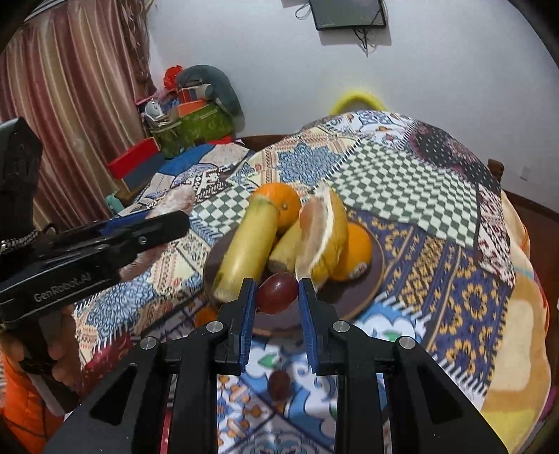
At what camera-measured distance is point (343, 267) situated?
0.595 ft

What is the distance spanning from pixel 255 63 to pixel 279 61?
17.9 centimetres

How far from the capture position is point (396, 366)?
0.055 meters

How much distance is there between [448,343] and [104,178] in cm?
199.3

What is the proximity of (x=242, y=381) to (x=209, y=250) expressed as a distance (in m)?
0.171

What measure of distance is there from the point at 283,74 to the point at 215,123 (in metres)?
0.611

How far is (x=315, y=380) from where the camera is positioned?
13.8cm

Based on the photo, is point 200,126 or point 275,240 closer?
point 275,240

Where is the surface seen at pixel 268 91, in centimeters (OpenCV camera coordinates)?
(-7.0, -94.0, 131.2)

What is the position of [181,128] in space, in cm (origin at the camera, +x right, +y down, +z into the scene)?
(-67.1, -68.7, 130.5)

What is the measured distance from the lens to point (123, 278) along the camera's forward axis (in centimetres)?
12.9

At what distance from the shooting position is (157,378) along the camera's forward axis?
49 millimetres

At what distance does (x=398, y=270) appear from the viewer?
0.196 m

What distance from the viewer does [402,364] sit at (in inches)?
2.03

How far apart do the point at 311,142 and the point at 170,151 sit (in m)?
1.440

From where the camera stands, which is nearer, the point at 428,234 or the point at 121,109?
the point at 428,234

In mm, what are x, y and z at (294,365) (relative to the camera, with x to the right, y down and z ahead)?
(13, 113, 153)

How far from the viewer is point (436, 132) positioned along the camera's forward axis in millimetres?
395

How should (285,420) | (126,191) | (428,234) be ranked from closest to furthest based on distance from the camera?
(285,420) → (428,234) → (126,191)

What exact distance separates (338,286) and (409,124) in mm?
463

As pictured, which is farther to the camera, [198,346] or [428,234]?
[428,234]

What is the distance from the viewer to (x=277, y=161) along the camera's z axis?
0.434 m

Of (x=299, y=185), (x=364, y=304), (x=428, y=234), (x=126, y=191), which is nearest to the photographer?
(x=364, y=304)
